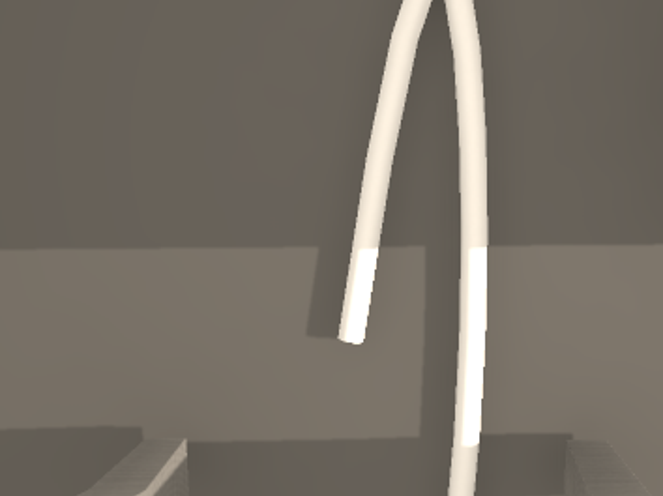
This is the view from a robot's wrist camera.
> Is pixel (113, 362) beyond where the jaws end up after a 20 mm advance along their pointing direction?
No.
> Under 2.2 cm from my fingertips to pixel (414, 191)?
No.
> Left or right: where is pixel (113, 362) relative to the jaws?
Left.
